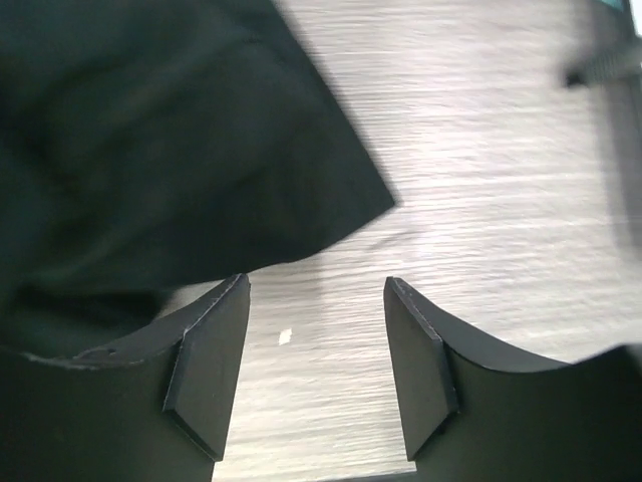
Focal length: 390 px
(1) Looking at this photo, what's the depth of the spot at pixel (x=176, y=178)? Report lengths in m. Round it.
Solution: Approximately 0.15 m.
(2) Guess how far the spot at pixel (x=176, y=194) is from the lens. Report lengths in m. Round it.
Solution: Estimated at 0.15 m.
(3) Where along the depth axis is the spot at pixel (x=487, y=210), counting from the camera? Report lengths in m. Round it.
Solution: Approximately 0.23 m.
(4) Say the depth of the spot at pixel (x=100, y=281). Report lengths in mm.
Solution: 157 mm from the camera.
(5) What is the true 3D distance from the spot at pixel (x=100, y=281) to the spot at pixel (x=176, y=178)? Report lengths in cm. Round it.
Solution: They're about 5 cm apart.
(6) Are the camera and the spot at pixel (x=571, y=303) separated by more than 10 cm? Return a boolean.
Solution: True
